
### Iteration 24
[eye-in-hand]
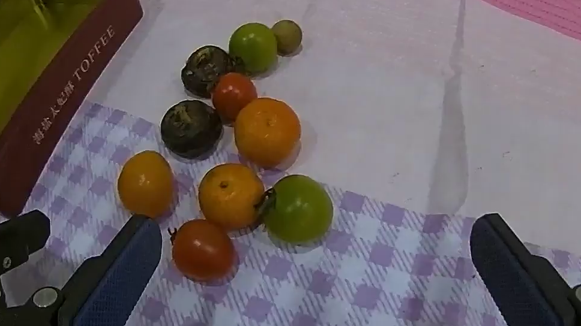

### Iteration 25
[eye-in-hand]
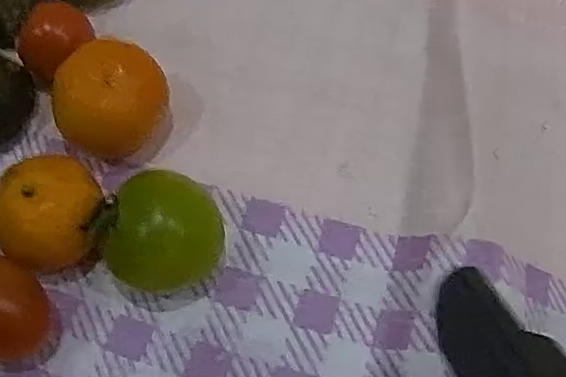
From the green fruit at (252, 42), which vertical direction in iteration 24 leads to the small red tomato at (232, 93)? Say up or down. down
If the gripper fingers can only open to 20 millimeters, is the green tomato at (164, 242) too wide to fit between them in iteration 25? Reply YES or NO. YES
